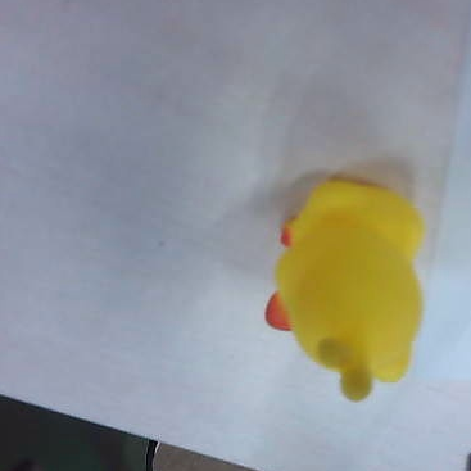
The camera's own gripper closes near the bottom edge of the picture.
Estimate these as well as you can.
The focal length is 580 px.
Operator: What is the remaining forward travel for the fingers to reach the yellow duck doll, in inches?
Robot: Approximately 1.7 in
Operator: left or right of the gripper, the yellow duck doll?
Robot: Right
